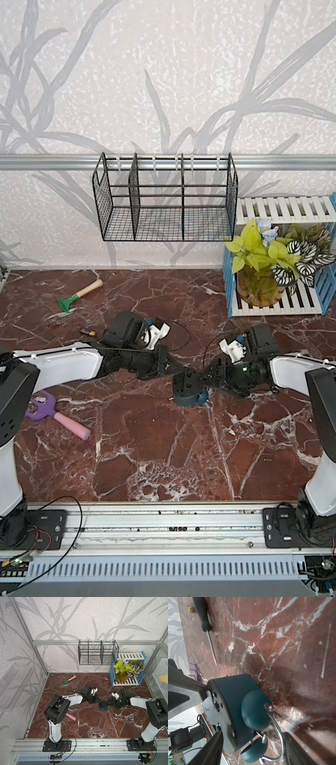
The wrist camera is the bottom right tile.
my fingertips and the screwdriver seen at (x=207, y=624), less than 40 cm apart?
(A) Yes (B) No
A
